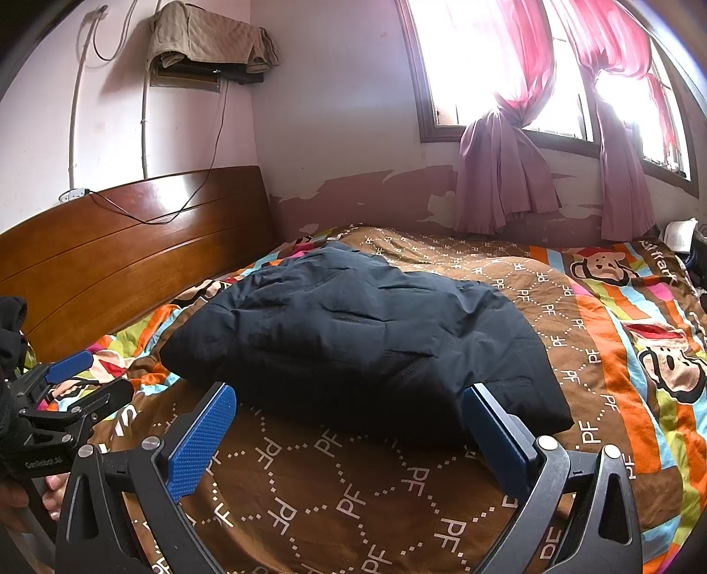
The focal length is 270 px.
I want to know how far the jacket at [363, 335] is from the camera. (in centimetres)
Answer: 28.1 centimetres
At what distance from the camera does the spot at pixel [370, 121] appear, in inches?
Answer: 41.0 inches
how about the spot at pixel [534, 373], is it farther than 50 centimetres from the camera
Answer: No
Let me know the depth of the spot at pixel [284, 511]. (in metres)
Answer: 0.202 metres
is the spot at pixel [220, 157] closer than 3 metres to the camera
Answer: Yes
